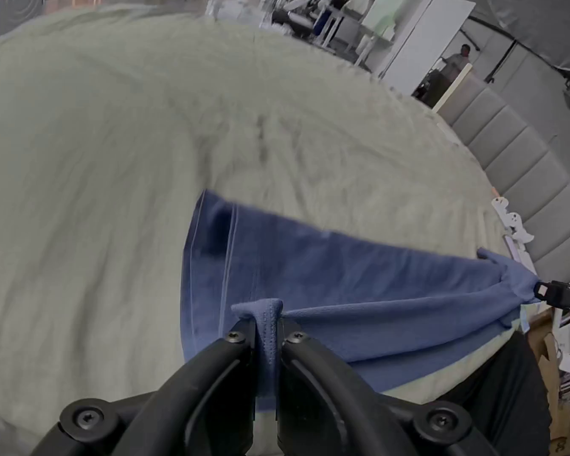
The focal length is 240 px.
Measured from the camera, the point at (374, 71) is 3.250m away.
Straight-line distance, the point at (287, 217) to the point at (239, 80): 0.285m.
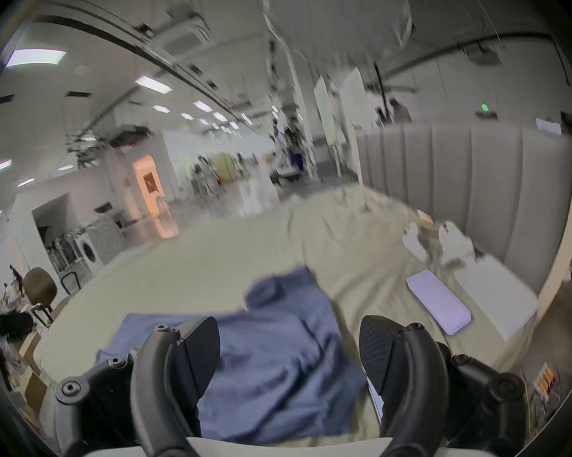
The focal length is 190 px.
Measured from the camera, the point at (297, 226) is 0.807m away.
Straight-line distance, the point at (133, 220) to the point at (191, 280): 7.735m.
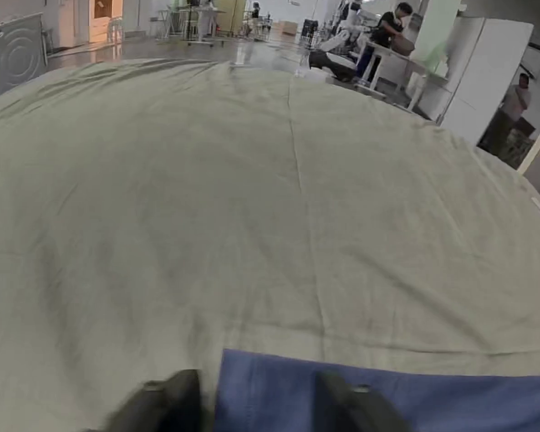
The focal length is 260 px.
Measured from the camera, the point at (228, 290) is 0.147m away.
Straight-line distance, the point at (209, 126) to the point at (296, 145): 0.108m.
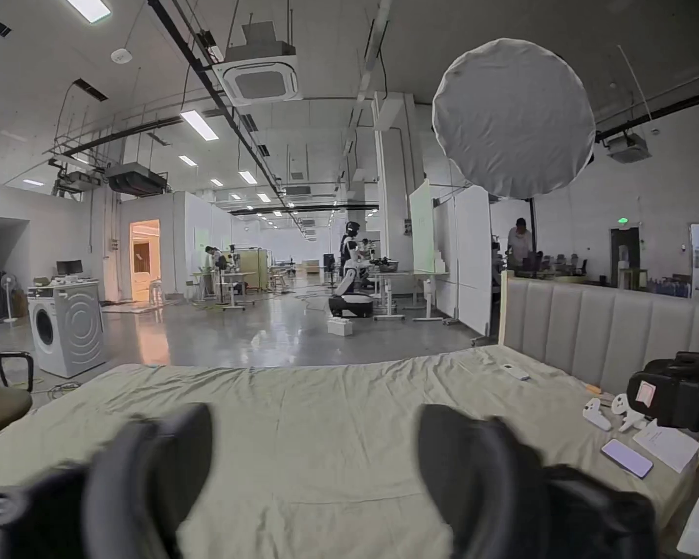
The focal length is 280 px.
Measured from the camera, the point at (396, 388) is 0.964m away.
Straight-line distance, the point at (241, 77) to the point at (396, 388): 3.656m.
